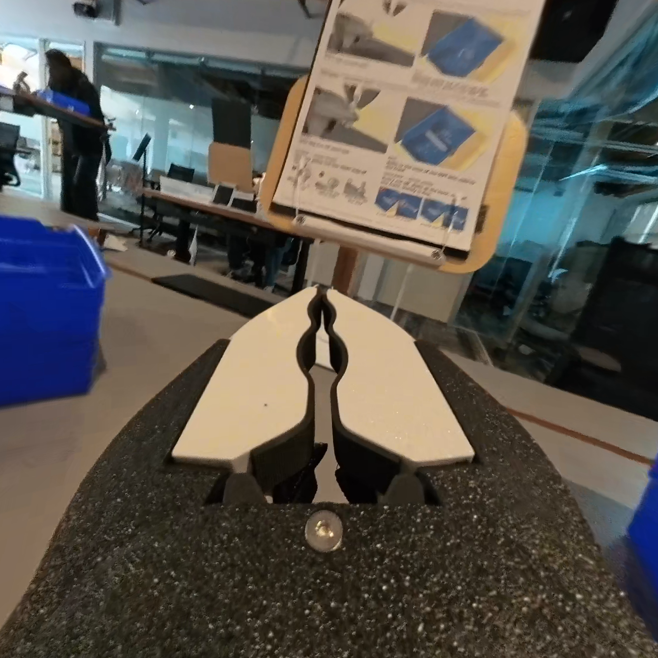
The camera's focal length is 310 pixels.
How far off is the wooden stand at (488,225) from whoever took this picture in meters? 0.42
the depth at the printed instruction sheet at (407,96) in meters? 0.43
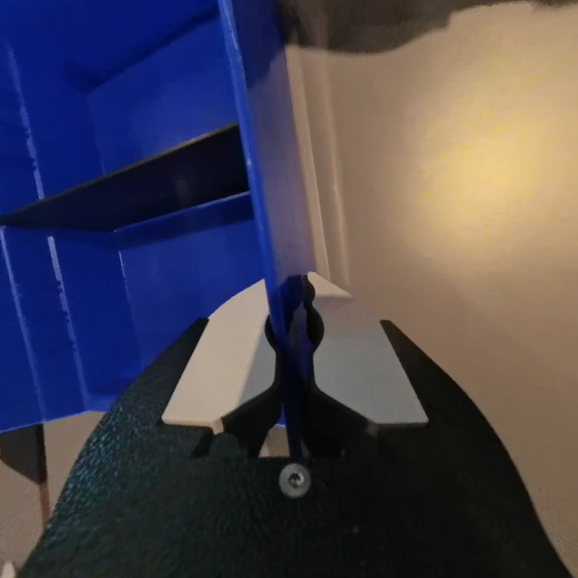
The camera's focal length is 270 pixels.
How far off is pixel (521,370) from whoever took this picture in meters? 0.15
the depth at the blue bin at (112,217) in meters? 0.20
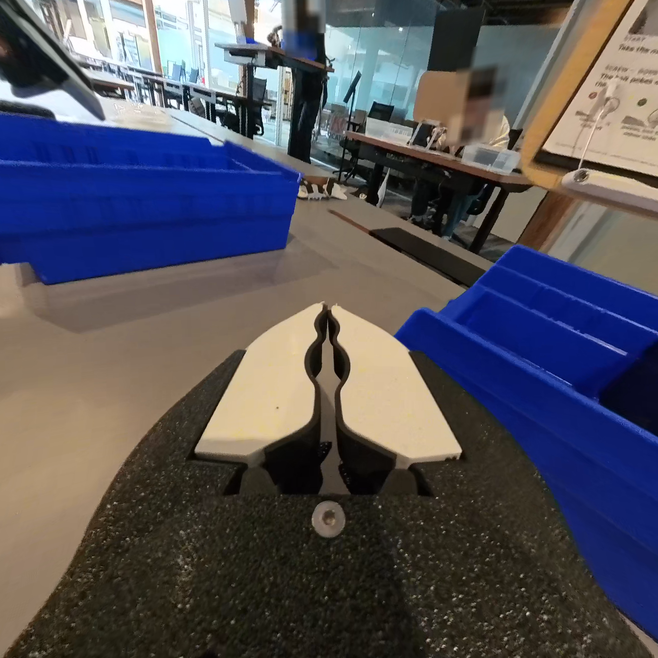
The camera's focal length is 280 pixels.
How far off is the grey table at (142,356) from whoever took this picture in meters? 0.21
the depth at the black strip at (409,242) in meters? 0.54
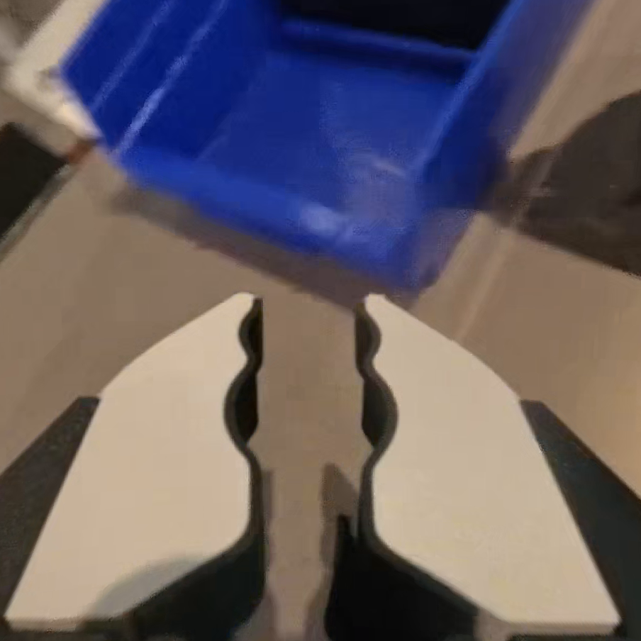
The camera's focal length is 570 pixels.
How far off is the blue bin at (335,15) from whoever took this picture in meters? 0.36
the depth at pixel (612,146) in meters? 0.29
